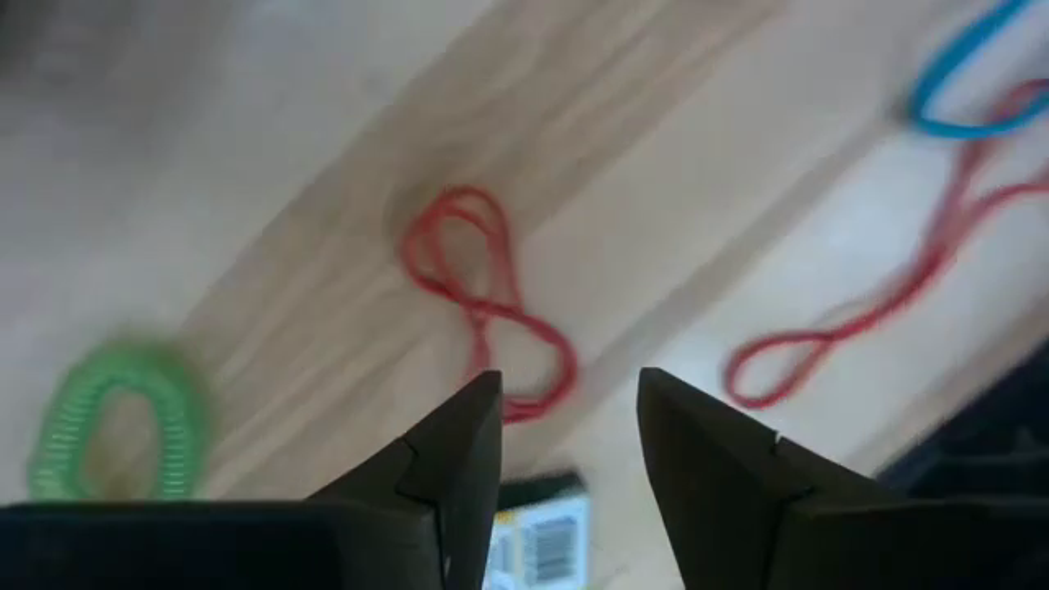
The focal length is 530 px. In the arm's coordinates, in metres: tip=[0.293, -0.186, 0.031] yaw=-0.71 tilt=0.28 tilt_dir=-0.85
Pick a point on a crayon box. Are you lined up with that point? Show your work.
Crayon box: at (538, 533)
Spot straight below the gripper: (521, 312)
Gap right in the picture ≈ 0.004 m
Gap up in the picture ≈ -0.077 m
Picture right, in the arm's axes = (cos(yaw), sin(yaw)) = (cos(-0.71), sin(-0.71)) = (0.758, -0.652)
Picture up, in the arm's axes = (-sin(yaw), cos(yaw)) = (0.652, 0.758)
Move = gap right × picture right + gap up × picture up = 0.004 × (0.758, -0.652) + (-0.077) × (0.652, 0.758) = (-0.047, -0.061) m
Goal = tip + move = (0.293, -0.186) + (-0.047, -0.061) = (0.246, -0.247) m
Length of the move = √((-0.047)² + (-0.061)²) = 0.077 m
Lined up (within 0.02 m)? 0.077 ≥ 0.02, so no
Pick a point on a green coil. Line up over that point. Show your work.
Green coil: at (120, 422)
Spot straight below the gripper: (521, 312)
Gap right in the picture ≈ -0.103 m
Gap up in the picture ≈ -0.018 m
Picture right, in the arm's axes = (cos(yaw), sin(yaw)) = (cos(-0.71), sin(-0.71)) = (0.758, -0.652)
Picture up, in the arm's axes = (-sin(yaw), cos(yaw)) = (0.652, 0.758)
Move = gap right × picture right + gap up × picture up = -0.103 × (0.758, -0.652) + (-0.018) × (0.652, 0.758) = (-0.090, 0.054) m
Goal = tip + move = (0.293, -0.186) + (-0.090, 0.054) = (0.203, -0.132) m
Length of the move = √((-0.090)² + 0.054²) = 0.105 m
Lined up already (within 0.02 m)? 0.105 ≥ 0.02, so no
